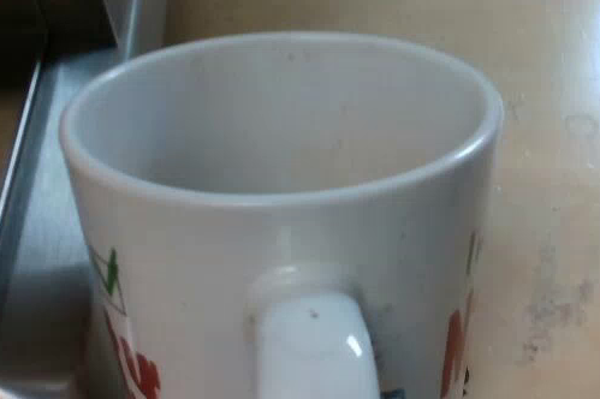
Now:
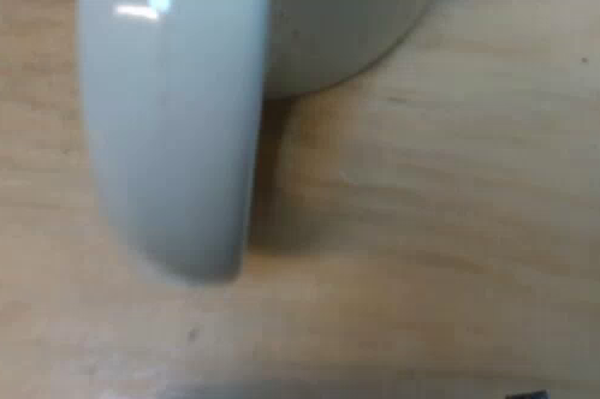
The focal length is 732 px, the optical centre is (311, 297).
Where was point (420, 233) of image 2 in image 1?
out of view
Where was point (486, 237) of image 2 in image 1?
out of view
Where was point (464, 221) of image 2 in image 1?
out of view
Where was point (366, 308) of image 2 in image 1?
out of view
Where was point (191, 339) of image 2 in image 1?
out of view
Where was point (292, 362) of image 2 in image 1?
out of view
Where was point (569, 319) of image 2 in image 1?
out of view
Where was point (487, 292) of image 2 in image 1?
out of view
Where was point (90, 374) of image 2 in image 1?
out of view
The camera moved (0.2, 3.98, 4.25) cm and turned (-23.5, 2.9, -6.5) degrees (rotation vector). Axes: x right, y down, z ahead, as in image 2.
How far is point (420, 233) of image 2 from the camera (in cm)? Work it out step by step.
Same point in image 1: out of view, so can't triangulate
Estimated depth ≈ 14.8 cm
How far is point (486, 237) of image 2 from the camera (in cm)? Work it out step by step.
Same point in image 1: out of view, so can't triangulate
Estimated depth ≈ 14.9 cm
